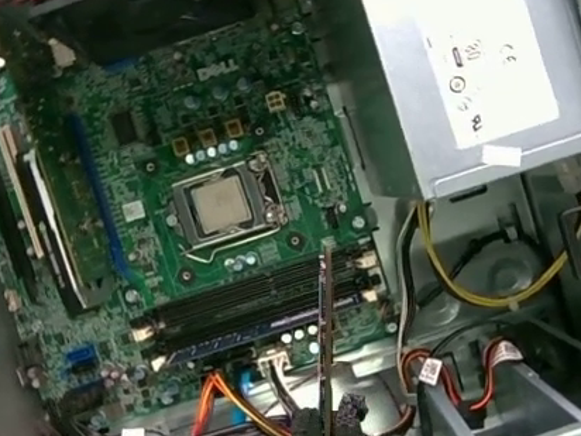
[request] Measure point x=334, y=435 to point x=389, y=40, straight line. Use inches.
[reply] Roughly 6.0 inches.
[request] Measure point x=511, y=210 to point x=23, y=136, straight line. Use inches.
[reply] Roughly 12.8 inches.
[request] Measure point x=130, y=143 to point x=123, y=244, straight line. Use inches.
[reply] Roughly 2.6 inches.
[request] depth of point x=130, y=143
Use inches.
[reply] Roughly 14.3 inches.
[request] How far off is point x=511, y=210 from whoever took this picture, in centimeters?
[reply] Roughly 37.7 centimeters.
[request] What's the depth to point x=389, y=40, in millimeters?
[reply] Roughly 221 millimeters.
